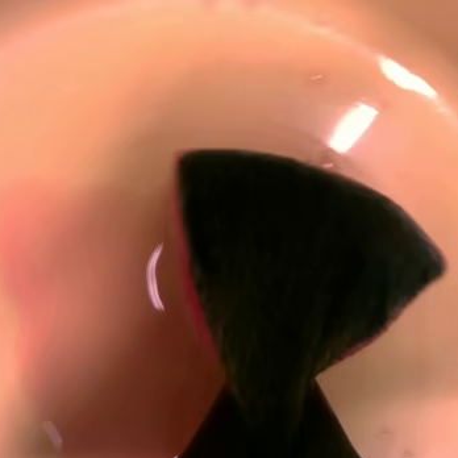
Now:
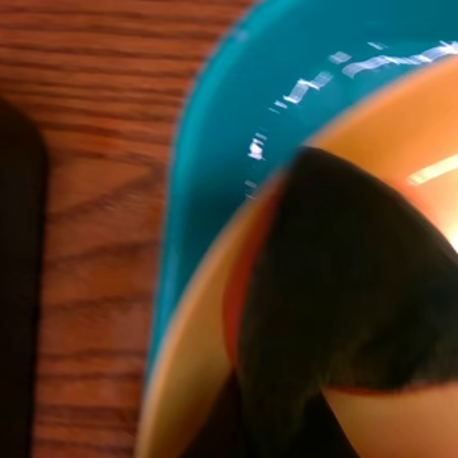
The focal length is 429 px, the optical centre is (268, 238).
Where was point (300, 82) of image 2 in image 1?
out of view
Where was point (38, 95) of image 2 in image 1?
out of view
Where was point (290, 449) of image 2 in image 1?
on the gripper
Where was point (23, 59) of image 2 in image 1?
out of view
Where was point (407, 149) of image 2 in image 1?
out of view
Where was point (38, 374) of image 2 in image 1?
out of view
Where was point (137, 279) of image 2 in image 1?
out of view
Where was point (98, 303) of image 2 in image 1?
out of view
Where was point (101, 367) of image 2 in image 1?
out of view
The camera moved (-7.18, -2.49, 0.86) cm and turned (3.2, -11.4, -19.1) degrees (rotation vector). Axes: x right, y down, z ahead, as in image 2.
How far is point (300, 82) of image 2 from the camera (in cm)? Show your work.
Same point in image 1: out of view, so can't triangulate
Depth ≈ 8.4 cm
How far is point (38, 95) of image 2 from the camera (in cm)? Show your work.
Same point in image 1: out of view, so can't triangulate
Depth ≈ 11.1 cm
